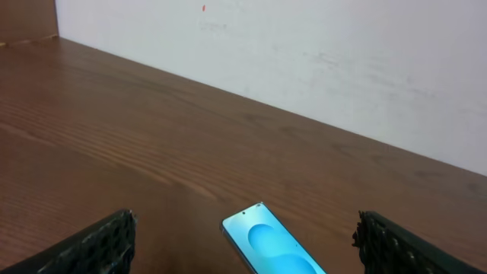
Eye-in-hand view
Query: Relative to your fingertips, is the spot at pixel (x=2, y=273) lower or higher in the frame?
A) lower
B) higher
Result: A)
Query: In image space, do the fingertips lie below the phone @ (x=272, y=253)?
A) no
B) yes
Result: A)
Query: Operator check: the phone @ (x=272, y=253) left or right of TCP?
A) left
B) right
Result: B)
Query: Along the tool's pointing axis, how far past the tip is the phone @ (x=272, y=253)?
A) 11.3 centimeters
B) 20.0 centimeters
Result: A)
